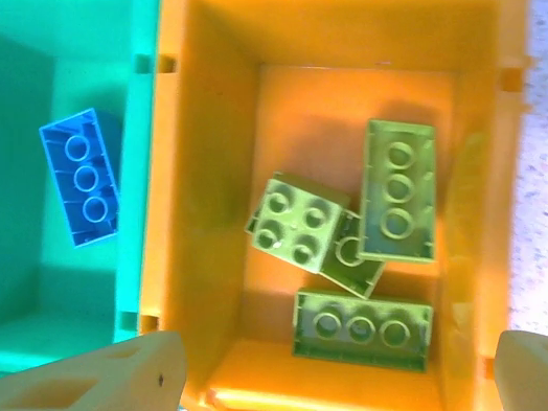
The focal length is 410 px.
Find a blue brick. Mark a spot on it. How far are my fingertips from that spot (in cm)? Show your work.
Where the fingertips would meet: at (339, 351), depth ≈ 9.3 cm
Blue brick: at (82, 143), depth ≈ 20.9 cm
Forward = object depth - fingertip depth = 20.9 - 9.3 = 11.6 cm
Right of the fingertips ≈ -13.1 cm
Down from the fingertips ≈ -6.3 cm
Distance = sqrt(forward^2 + right^2 + down^2) = sqrt(11.6^2 + (-13.1)^2 + (-6.3)^2) = 18.6 cm
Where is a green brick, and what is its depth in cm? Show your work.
Location: (339, 326)
Edge pixels: (292, 321), (429, 339)
Apparent size = sqrt((429 - 292)^2 + (339 - 321)^2) = 138 px
Physical size ≈ 6.5 cm
Depth = focal length * physical size / apparent size = 410 * 6.5 / 138 = 19.3 cm
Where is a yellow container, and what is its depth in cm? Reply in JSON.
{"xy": [281, 56], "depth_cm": 19.7}
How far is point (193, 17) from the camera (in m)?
0.142
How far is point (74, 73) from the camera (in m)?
0.227
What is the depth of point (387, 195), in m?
0.176
